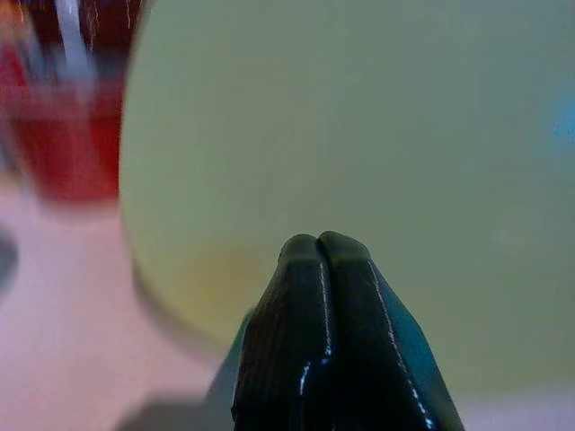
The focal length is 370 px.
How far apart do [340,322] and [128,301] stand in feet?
0.49

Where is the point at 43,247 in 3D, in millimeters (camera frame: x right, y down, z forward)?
(-165, 20, 237)

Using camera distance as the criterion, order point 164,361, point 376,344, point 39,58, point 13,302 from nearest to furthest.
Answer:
point 376,344 → point 164,361 → point 13,302 → point 39,58

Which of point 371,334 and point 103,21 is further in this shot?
point 103,21

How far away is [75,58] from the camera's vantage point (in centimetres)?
33.3

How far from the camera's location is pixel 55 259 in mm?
224

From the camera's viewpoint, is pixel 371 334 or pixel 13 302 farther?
pixel 13 302

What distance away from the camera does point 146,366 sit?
15.1 cm

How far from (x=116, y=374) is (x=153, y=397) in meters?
0.02

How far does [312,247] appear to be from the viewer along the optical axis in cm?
8.7

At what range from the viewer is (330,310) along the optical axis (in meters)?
0.07

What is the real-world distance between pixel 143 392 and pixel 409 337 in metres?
0.12

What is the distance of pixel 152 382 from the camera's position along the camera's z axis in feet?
0.47

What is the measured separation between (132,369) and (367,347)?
0.414 feet

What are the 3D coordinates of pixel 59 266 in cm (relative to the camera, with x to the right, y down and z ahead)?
(-14.1, 2.9, 21.7)

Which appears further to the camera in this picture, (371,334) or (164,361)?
(164,361)

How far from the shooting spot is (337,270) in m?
0.07

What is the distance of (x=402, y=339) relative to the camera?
6.1 cm

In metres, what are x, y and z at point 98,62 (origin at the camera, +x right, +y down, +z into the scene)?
(-0.182, -0.146, 0.336)

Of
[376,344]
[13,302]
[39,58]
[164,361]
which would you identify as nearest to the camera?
[376,344]

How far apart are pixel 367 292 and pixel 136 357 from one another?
12.7cm

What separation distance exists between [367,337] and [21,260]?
24.5 centimetres

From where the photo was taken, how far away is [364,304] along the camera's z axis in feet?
0.21
